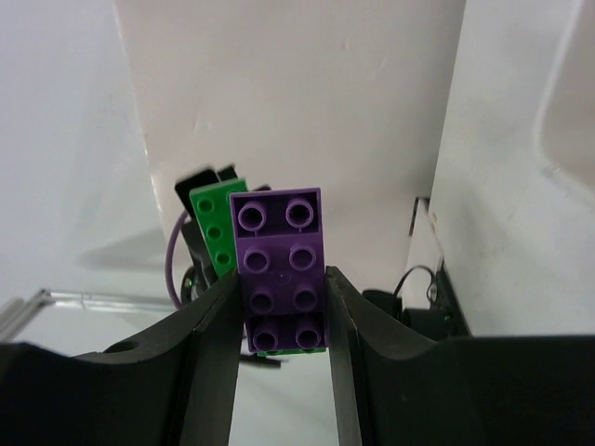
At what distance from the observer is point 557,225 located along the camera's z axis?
273mm

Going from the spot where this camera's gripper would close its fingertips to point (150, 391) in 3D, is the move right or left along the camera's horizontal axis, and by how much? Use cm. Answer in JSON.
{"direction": "left", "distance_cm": 1.7}

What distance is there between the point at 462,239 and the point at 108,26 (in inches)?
27.74

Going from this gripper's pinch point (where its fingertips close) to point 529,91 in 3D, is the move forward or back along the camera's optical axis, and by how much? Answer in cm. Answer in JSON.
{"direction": "forward", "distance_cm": 17.1}

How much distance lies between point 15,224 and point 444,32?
41.16 inches

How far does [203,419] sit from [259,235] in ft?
0.21

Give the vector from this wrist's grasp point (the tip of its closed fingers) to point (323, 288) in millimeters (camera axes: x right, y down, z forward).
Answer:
(14, 3, -16)

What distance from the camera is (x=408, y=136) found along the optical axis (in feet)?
2.20

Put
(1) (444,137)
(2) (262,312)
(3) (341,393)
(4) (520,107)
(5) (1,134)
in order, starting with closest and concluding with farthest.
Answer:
(3) (341,393), (2) (262,312), (4) (520,107), (1) (444,137), (5) (1,134)

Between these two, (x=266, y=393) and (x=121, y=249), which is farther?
(x=266, y=393)

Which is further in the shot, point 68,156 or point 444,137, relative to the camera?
point 68,156

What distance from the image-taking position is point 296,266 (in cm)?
12.7

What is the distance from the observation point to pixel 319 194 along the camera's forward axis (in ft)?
0.42

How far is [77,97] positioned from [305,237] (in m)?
0.80

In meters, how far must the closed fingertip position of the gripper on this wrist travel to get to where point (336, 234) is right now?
0.65

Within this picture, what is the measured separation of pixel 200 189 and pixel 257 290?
95 millimetres

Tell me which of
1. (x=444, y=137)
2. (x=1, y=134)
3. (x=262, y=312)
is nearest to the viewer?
(x=262, y=312)

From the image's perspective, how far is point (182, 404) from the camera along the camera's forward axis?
67mm

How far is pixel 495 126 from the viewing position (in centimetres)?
39.1

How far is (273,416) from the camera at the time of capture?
3.815ft

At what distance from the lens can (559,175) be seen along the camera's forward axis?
0.894ft

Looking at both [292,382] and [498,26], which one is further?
[292,382]

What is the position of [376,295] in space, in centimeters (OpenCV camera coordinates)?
(10.1, 9.3, 48.5)

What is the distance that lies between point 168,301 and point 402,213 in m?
0.58

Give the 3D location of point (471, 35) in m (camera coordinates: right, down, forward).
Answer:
(0.223, -0.245, 0.469)

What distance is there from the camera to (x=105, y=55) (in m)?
0.69

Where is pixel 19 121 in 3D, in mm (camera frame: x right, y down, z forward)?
(-594, -222, 772)
